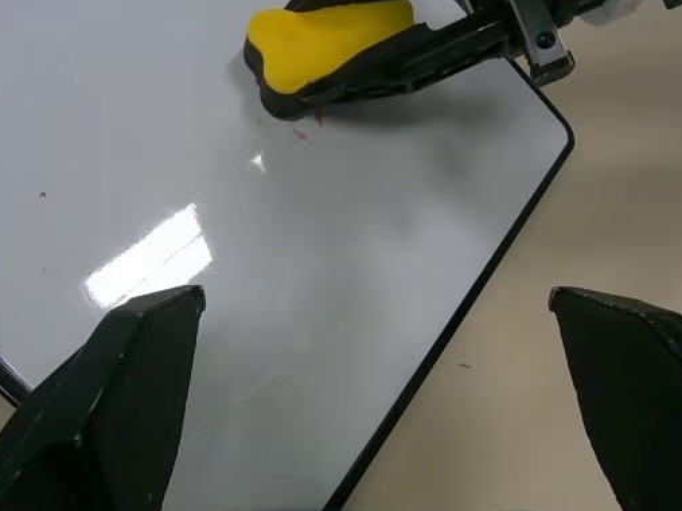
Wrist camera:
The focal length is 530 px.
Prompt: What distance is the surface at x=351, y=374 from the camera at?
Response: The depth of the surface at x=351, y=374 is 0.177 m.

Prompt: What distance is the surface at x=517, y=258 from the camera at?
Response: The depth of the surface at x=517, y=258 is 0.235 m.

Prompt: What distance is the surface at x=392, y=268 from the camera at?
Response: The depth of the surface at x=392, y=268 is 0.201 m.

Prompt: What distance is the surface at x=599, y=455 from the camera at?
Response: The depth of the surface at x=599, y=455 is 0.087 m.

